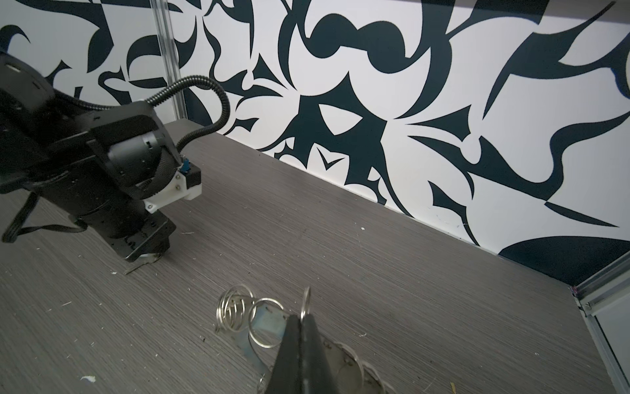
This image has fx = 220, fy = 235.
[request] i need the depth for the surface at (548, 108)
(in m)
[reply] It's roughly 0.367 metres from the lens.
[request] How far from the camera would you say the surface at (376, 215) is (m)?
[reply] I'd estimate 0.523 metres.
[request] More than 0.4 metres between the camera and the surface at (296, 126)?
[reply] yes
